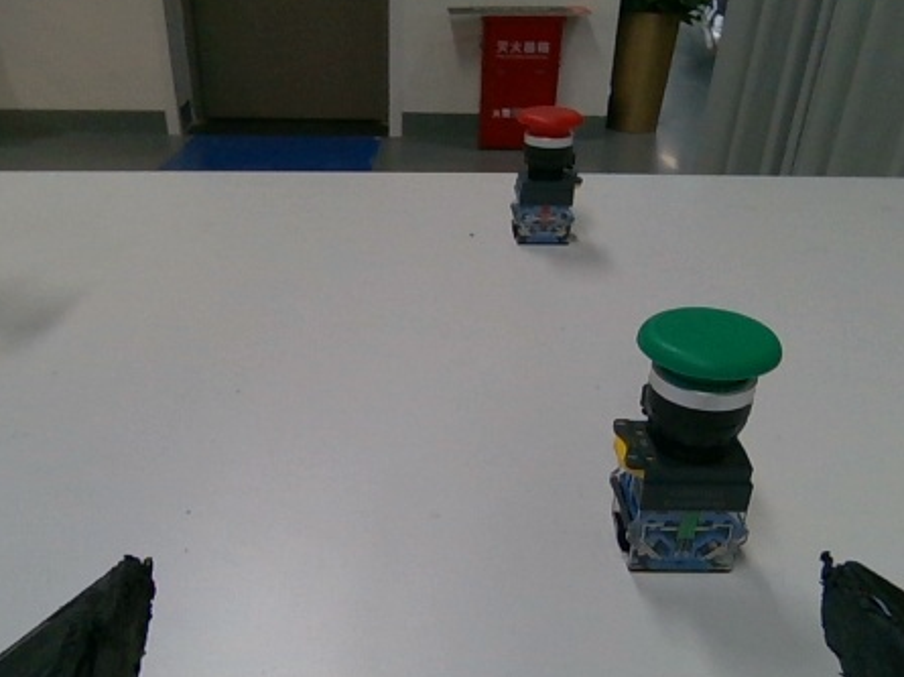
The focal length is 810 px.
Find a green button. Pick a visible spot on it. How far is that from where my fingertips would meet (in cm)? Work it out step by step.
Where the fingertips would meet: at (468, 582), depth: about 10.0 cm
Green button: at (695, 342), depth: about 21.5 cm
Forward = object depth - fingertip depth = 21.5 - 10.0 = 11.5 cm
Right of the fingertips: about 7.0 cm
Down from the fingertips: about -3.8 cm
Total distance = sqrt(forward^2 + right^2 + down^2) = sqrt(11.5^2 + 7.0^2 + (-3.8)^2) = 14.0 cm
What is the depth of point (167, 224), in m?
0.524
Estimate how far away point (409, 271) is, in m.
0.457
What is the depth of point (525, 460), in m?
0.301
